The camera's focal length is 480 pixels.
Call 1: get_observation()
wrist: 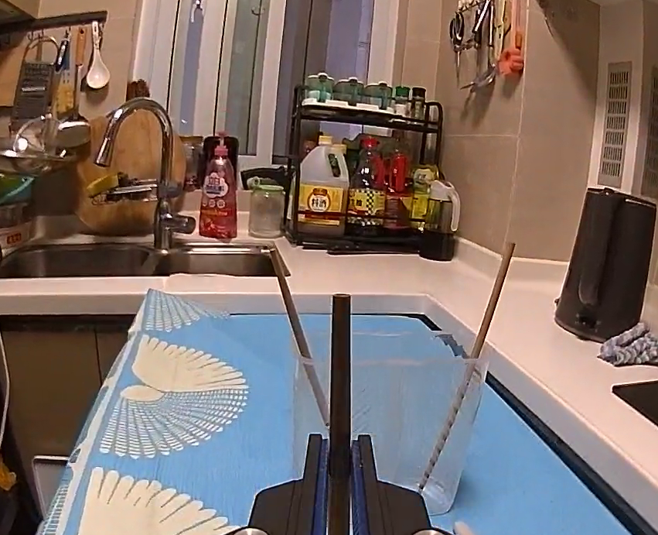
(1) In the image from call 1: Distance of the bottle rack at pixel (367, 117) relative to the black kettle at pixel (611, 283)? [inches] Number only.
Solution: 30.8
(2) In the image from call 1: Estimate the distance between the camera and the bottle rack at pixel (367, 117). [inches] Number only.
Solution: 47.9
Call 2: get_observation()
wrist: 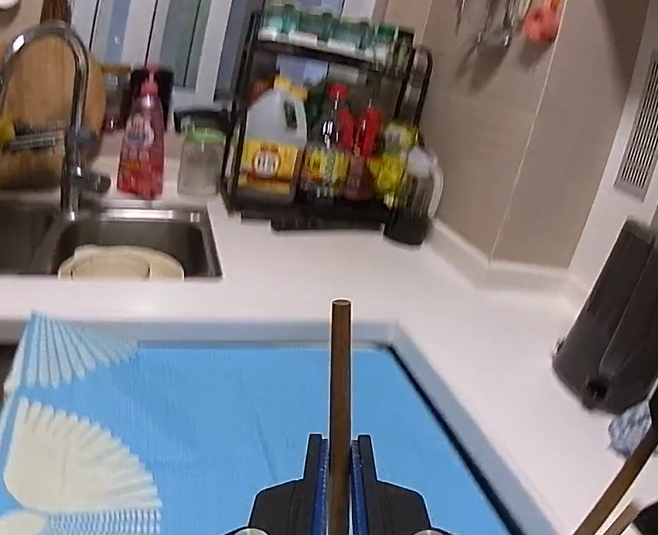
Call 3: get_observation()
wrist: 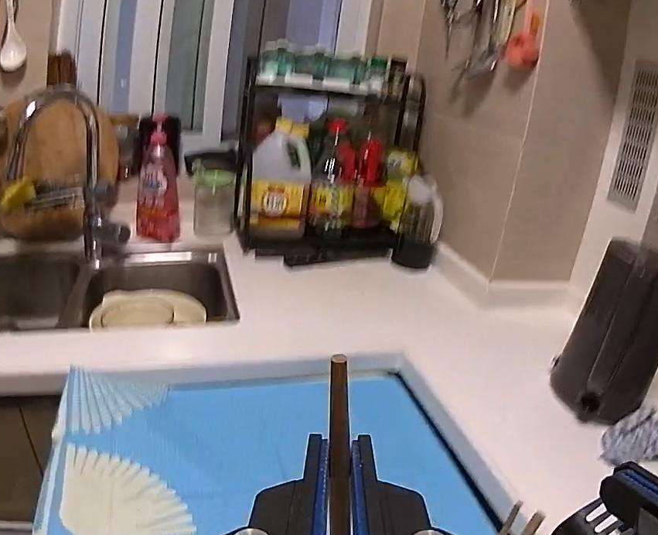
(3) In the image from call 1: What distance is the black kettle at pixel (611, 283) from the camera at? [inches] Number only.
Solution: 25.5
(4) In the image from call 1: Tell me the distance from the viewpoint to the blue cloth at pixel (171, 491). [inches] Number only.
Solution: 14.2
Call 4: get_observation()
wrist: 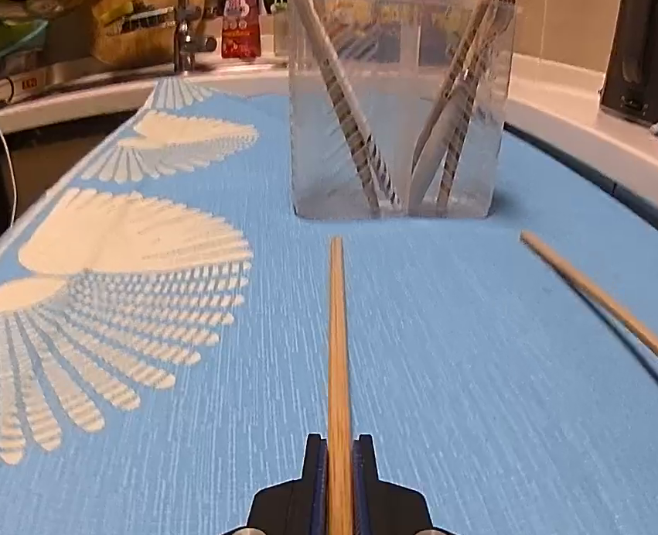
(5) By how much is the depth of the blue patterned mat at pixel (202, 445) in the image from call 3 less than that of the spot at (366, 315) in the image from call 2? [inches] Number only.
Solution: 5.2
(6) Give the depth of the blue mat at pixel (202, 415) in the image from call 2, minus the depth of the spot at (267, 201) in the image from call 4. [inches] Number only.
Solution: 4.8
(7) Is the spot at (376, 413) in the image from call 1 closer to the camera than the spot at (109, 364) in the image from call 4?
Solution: No.
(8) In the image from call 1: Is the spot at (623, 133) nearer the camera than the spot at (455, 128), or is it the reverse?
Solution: spot at (623, 133)
